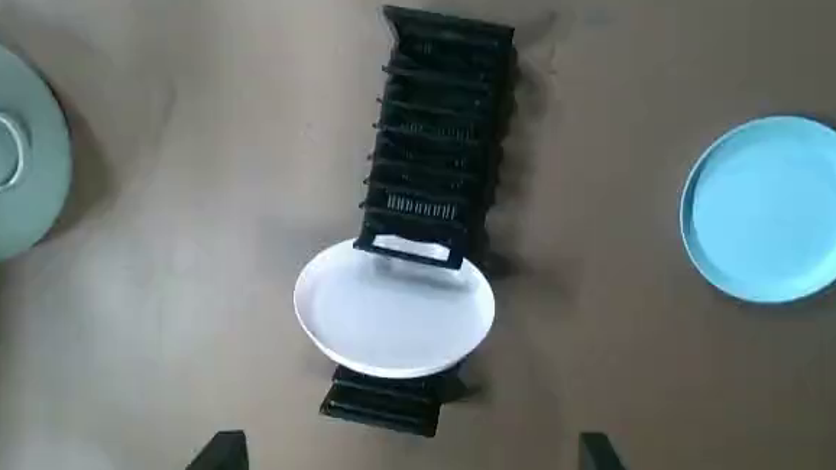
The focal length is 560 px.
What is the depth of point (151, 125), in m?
0.616
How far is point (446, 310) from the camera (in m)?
0.543
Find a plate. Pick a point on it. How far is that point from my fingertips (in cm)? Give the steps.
Where the fingertips would meet: pixel (416, 437), depth ~ 15.6 cm
Plate: pixel (780, 208), depth ~ 56.7 cm
Ahead = object depth - fingertip depth = 56.7 - 15.6 = 41.1 cm
Right of the fingertips ~ 34.8 cm
Down from the fingertips ~ -8.7 cm
Straight-line distance = sqrt(ahead**2 + right**2 + down**2) = sqrt(41.1**2 + 34.8**2 + (-8.7)**2) = 54.6 cm
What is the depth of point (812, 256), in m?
0.570
